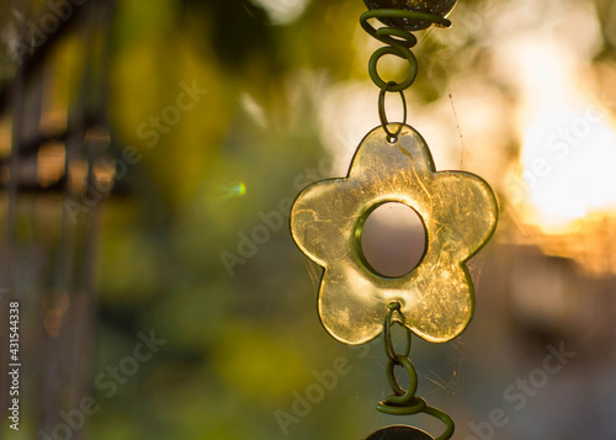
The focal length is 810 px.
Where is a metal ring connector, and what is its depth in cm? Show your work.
Position in the image: (385, 115)
Edge pixels: (387, 83), (393, 142)
Size in pixels = sqrt((393 - 387)**2 + (142 - 83)**2) = 59 px
Real size ~ 1.4 cm
Depth = focal length * real size / size in pixels = 810 * 1.4 / 59 = 19.2 cm
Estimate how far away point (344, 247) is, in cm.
19.6
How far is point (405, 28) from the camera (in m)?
0.190
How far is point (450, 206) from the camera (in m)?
0.188
